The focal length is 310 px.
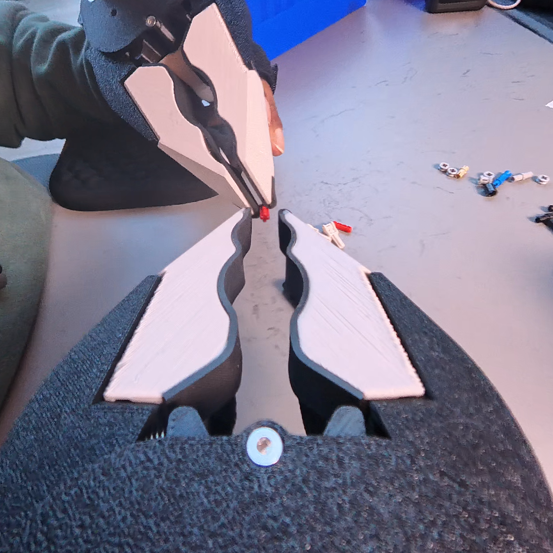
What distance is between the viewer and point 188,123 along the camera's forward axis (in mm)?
151

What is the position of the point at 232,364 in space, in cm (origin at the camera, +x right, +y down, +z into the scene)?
(-1.0, 1.9, 7.4)

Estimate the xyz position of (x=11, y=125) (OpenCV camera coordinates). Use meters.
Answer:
(-0.276, -0.158, 0.305)

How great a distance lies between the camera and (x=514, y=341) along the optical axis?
19.1 centimetres

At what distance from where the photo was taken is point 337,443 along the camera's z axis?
5.6cm

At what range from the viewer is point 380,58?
0.369m

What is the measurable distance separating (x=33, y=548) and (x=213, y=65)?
17.2cm

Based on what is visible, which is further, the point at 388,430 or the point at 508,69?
the point at 508,69

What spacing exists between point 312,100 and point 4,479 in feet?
1.226

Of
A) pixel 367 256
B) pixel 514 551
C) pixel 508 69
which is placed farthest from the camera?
pixel 508 69

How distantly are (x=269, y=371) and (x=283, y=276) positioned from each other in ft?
0.215

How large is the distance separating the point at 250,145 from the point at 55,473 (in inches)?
5.28

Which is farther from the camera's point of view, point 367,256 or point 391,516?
point 367,256

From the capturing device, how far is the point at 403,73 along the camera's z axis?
34.6 centimetres

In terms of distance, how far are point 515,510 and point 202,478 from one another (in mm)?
48

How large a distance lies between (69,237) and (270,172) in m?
0.208

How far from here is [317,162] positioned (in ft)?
0.930

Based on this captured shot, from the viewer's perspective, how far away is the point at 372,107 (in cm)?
31.9

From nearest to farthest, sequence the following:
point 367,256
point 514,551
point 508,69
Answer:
point 514,551 < point 367,256 < point 508,69

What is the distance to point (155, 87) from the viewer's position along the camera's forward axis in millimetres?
154

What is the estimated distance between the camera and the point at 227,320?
0.081 meters

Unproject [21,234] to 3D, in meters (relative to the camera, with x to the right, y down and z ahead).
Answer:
(-0.201, -0.034, 0.239)
